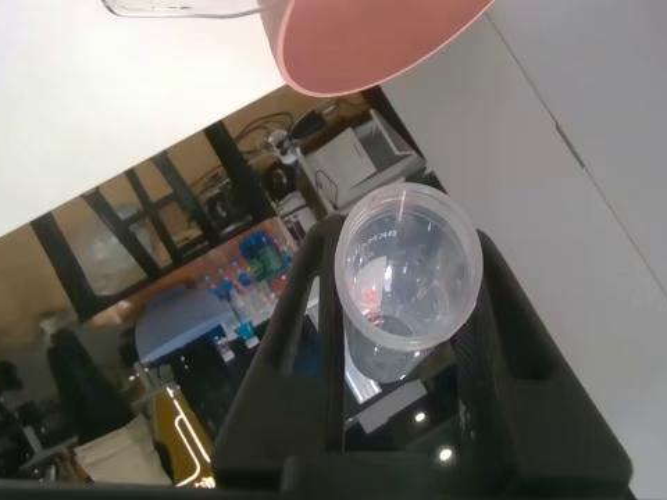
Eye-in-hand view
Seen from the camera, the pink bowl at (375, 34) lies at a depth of 10.6 inches.
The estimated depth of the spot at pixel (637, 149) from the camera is 12.6 inches.
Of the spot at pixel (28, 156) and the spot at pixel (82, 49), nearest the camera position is the spot at pixel (82, 49).
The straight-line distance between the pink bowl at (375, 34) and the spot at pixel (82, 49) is 6.3 inches.
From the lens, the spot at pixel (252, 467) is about 2.6 inches away.
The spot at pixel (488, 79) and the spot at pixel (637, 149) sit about 6.5 inches from each other.
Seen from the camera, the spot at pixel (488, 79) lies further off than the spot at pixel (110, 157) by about 3.8 inches.
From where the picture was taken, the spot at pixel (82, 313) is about 32.1 inches away.
